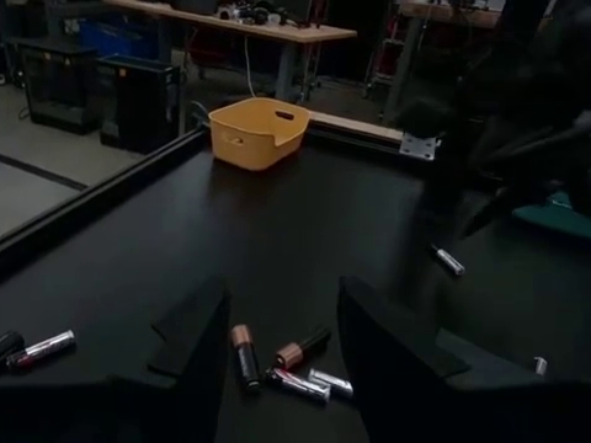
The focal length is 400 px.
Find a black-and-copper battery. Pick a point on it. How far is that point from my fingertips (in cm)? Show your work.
Where the fingertips would meet: pixel (277, 294), depth ≈ 11.0 cm
Black-and-copper battery: pixel (241, 336), depth ≈ 29.1 cm
Ahead = object depth - fingertip depth = 29.1 - 11.0 = 18.1 cm
Right of the fingertips ≈ -0.9 cm
Down from the fingertips ≈ 6.2 cm
Straight-line distance = √(ahead² + right² + down²) = √(18.1² + (-0.9)² + 6.2²) = 19.2 cm
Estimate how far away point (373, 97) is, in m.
3.624
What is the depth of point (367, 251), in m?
0.414
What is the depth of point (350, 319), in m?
0.090
